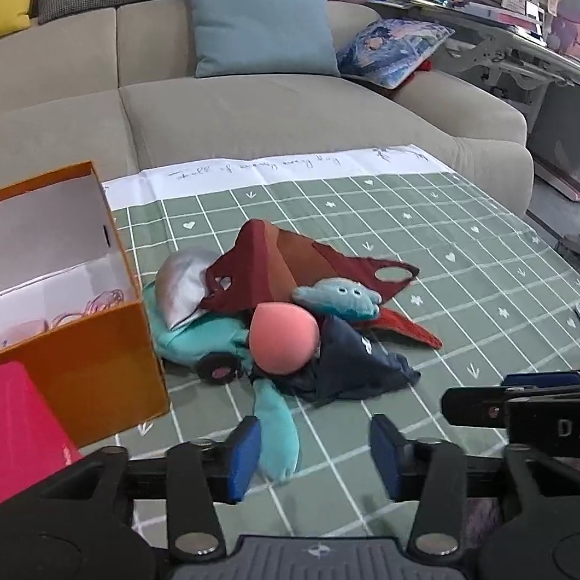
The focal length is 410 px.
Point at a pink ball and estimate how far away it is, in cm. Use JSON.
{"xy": [285, 333], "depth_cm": 27.7}
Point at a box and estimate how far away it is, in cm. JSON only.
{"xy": [21, 274], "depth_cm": 32.8}
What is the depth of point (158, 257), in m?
0.399
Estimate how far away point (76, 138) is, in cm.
60.6
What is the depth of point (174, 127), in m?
0.653
